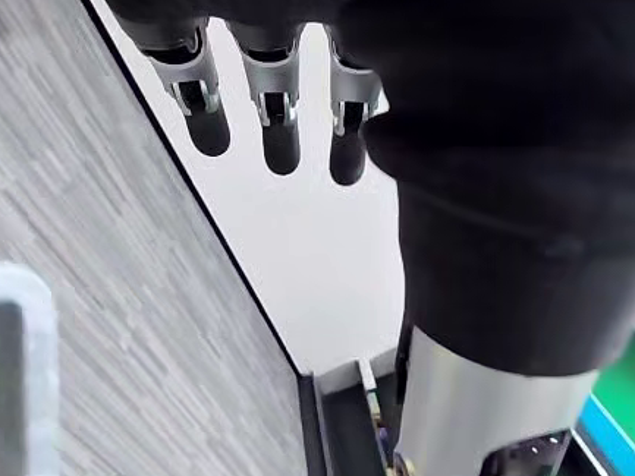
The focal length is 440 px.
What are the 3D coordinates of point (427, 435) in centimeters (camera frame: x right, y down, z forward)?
(1.9, 3.5, 7.7)

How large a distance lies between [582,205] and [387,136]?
0.025m

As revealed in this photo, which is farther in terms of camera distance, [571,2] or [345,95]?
[345,95]

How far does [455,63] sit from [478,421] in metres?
0.055

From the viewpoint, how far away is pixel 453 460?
0.076 metres

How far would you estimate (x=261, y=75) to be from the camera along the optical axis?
5.78 inches

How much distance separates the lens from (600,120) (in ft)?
0.147

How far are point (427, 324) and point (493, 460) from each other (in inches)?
1.07

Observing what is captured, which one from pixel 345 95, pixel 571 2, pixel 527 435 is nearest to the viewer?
pixel 571 2

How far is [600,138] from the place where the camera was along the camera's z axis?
46mm

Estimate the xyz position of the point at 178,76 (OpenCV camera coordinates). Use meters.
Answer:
(-0.043, -0.050, 0.142)

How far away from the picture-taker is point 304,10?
0.063 m

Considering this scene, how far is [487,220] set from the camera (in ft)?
0.171

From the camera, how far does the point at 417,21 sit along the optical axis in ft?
0.155

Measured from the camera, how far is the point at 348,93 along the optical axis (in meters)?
0.157

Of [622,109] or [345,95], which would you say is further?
[345,95]

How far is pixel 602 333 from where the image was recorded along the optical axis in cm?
5.7

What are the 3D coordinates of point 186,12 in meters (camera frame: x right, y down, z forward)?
(-0.022, -0.037, 0.076)

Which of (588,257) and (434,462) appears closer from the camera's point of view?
(588,257)

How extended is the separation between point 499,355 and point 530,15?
45 mm

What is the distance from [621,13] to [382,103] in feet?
0.411

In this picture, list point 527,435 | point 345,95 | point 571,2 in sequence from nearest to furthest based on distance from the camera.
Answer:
point 571,2 → point 527,435 → point 345,95
